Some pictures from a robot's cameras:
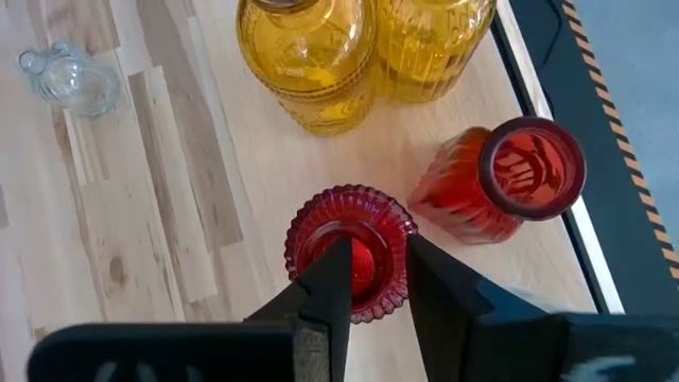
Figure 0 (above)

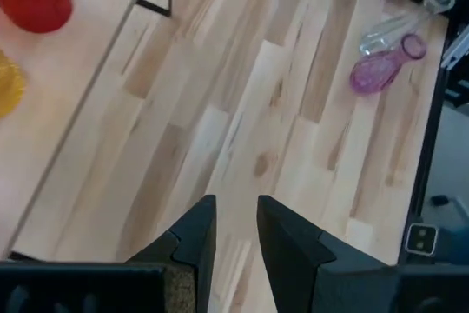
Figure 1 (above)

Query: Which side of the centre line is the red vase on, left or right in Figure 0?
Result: Right
